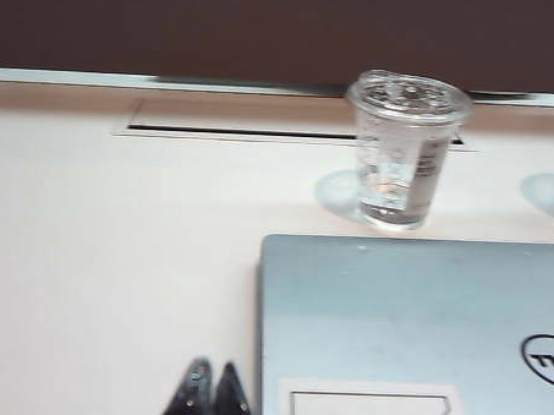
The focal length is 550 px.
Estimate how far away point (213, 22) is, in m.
0.69
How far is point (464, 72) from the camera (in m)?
0.72
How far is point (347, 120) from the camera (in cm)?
66.6
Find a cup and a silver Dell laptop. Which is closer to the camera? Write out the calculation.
Cup: at (410, 115), depth ≈ 40.0 cm
Silver Dell laptop: at (526, 332), depth ≈ 32.2 cm
Compare the depths: 32.2 < 40.0
Answer: silver Dell laptop
